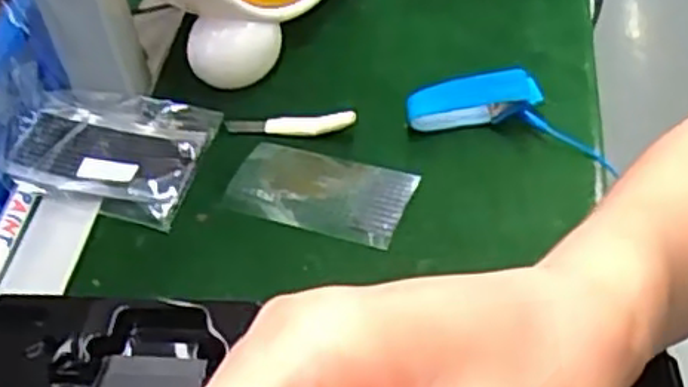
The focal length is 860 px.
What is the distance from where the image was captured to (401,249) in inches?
18.70

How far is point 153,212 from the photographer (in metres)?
0.510

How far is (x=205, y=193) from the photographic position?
1.709 feet

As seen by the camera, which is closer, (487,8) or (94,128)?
(94,128)

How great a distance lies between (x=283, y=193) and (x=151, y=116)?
105mm

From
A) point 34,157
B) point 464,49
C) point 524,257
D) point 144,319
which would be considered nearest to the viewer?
point 144,319

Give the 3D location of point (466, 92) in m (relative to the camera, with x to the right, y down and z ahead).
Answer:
(0.074, -0.060, 0.520)

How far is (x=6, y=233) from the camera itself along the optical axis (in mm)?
503

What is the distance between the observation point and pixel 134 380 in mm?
309

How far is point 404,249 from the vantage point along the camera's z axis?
474mm

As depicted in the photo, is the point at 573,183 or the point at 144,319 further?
the point at 573,183

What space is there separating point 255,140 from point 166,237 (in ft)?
0.296

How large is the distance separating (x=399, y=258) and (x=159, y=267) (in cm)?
13.6

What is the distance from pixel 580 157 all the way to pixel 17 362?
34.0cm

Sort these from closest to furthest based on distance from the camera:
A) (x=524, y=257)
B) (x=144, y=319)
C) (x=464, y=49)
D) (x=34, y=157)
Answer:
(x=144, y=319) → (x=524, y=257) → (x=34, y=157) → (x=464, y=49)

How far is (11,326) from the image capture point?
0.329 metres

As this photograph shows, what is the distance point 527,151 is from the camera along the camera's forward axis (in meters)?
0.531

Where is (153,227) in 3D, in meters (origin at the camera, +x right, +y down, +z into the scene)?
(-0.112, 0.020, 0.506)

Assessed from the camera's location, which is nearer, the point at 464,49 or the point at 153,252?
the point at 153,252

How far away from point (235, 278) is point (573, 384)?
1.059 feet

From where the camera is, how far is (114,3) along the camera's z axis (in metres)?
0.545

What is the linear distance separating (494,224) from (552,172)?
2.36 inches

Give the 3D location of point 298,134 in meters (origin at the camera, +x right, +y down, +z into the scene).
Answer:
(-0.029, -0.037, 0.547)
